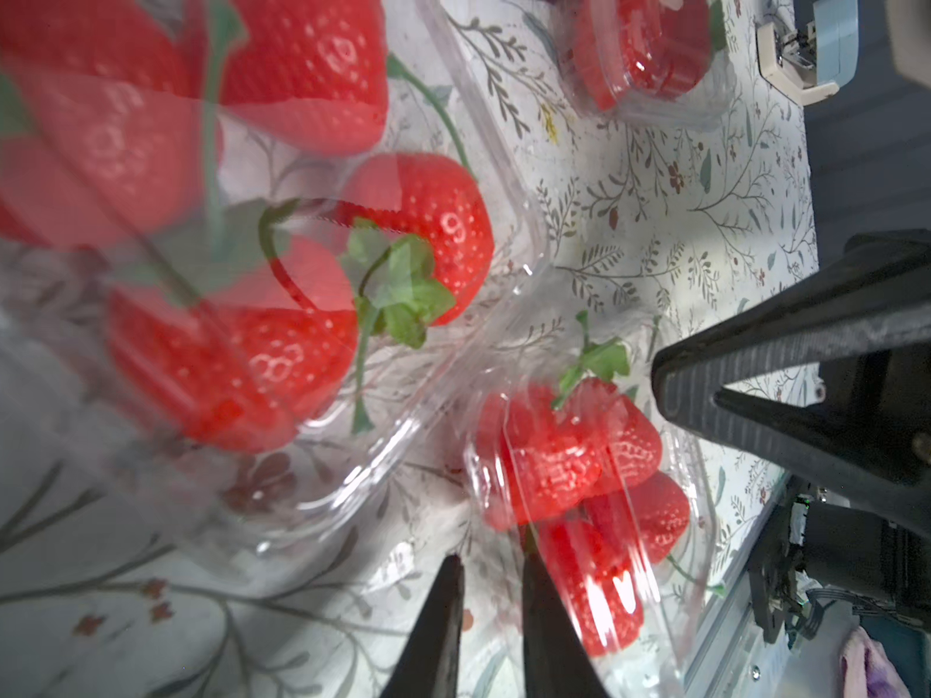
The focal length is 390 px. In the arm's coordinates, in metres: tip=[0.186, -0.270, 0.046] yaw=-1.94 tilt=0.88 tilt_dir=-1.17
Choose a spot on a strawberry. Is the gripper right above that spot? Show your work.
Strawberry: pixel (305, 86)
Where the gripper would land: (419, 537)
Offset right in the picture ≈ -0.046 m
Offset up in the picture ≈ 0.094 m
Picture right, in the arm's axes = (cos(yaw), sin(yaw)) = (cos(-1.94), sin(-1.94)) = (-0.361, -0.933)
Picture up, in the arm's axes = (-sin(yaw), cos(yaw)) = (0.933, -0.361)
Move = offset right · picture right + offset up · picture up = -0.046 · (-0.361, -0.933) + 0.094 · (0.933, -0.361) = (0.104, 0.009) m
Goal = tip + move = (0.186, -0.270) + (0.104, 0.009) = (0.290, -0.261) m
Distance to move = √(0.104² + 0.009²) = 0.104 m
Lined up (within 0.02 m)? 0.104 ≥ 0.02, so no
